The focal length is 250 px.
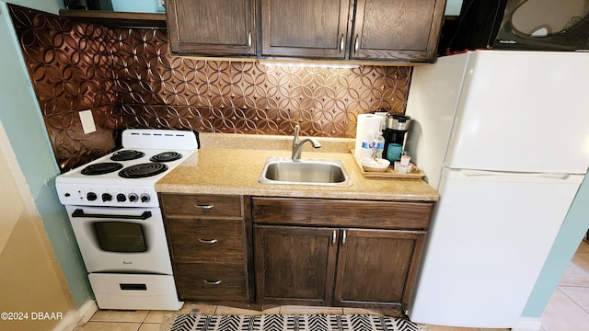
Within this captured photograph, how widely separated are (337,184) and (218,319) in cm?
118

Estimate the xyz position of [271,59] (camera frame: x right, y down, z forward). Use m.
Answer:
(-0.13, -0.60, 1.41)

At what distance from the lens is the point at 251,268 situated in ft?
4.90

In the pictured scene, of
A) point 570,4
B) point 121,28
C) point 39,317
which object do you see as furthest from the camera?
point 121,28

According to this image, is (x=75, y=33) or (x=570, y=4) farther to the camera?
(x=75, y=33)

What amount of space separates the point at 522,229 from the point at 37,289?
8.37 feet

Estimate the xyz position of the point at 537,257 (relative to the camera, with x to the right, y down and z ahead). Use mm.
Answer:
(1326, 504, 1352)

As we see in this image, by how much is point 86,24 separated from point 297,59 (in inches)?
52.3

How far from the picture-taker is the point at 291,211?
1.34 metres

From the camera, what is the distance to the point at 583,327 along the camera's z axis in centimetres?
162

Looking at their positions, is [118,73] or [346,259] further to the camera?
[118,73]

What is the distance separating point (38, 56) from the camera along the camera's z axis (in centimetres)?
125

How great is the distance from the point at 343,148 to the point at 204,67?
117cm

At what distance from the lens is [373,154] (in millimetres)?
1636

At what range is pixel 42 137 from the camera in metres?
1.31

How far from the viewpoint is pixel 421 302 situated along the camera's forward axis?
4.90ft

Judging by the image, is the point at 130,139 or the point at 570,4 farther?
the point at 130,139

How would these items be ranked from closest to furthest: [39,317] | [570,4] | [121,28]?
[570,4] < [39,317] < [121,28]

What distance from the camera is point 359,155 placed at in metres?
1.71

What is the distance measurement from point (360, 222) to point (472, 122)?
717mm

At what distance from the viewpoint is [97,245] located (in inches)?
56.7

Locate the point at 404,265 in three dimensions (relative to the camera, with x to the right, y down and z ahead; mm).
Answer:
(636, 578, 1436)

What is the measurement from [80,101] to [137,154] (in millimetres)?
438
